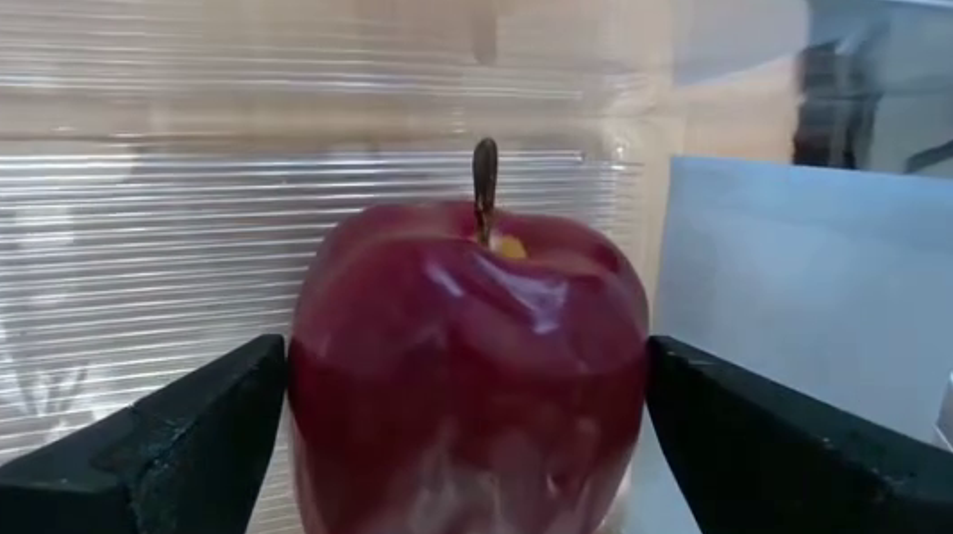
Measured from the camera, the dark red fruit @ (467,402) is 8.7 cm away.
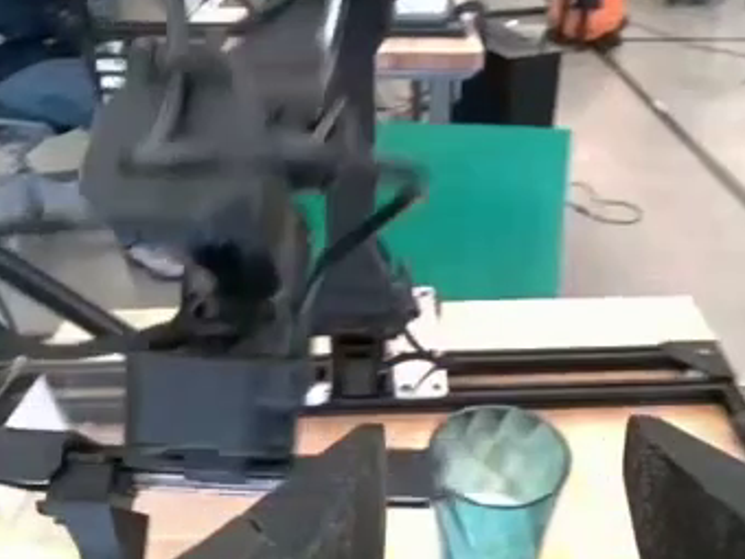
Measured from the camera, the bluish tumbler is 42.5 cm away.
